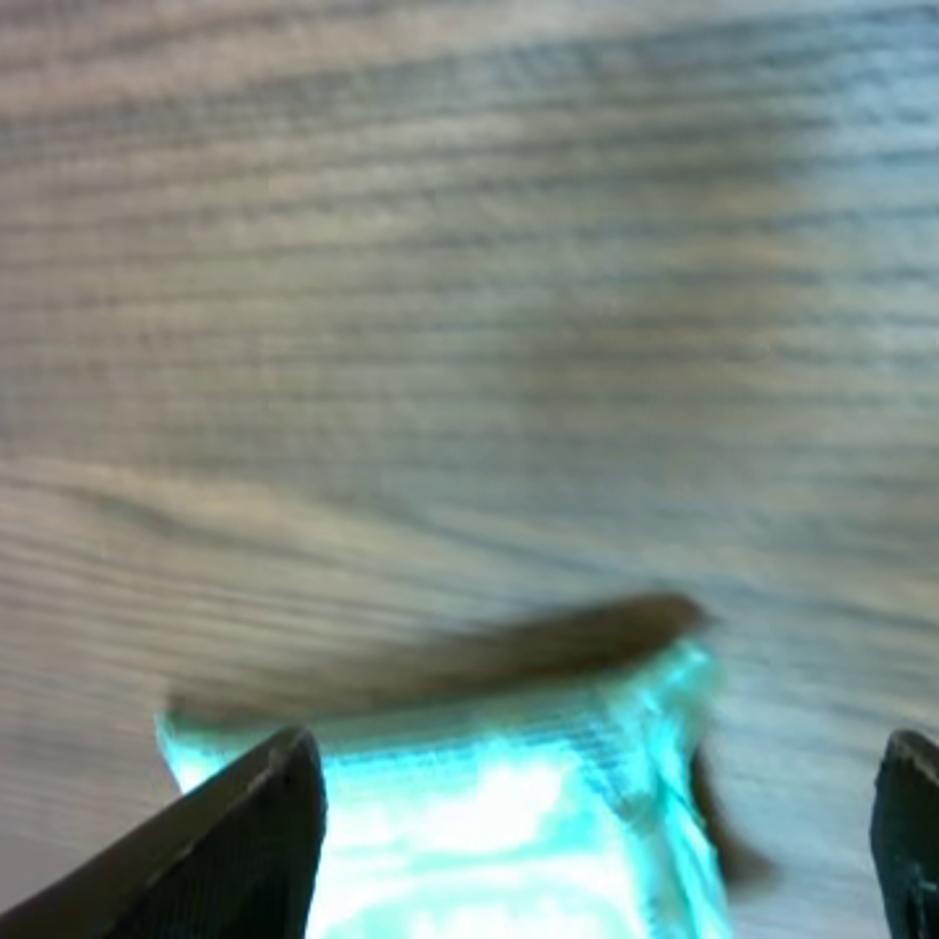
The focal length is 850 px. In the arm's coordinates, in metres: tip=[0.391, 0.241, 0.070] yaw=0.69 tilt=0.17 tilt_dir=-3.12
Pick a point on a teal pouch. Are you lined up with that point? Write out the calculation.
Teal pouch: pixel (512, 825)
Where the gripper would land: (649, 521)
Offset right in the image ≈ -0.024 m
Offset up in the image ≈ -0.059 m
Image right, in the arm's axes = (cos(yaw), sin(yaw)) = (cos(0.69), sin(0.69)) = (0.771, 0.637)
Image up, in the arm's axes = (-sin(yaw), cos(yaw)) = (-0.637, 0.771)
Move = offset right × image right + offset up × image up = -0.024 × (0.771, 0.637) + (-0.059) × (-0.637, 0.771) = (0.019, -0.061) m
Goal = tip + move = (0.391, 0.241) + (0.019, -0.061) = (0.410, 0.180) m
Distance to move = √(0.019² + (-0.061)²) = 0.064 m
Lined up (within 0.02 m)? 0.064 ≥ 0.02, so no
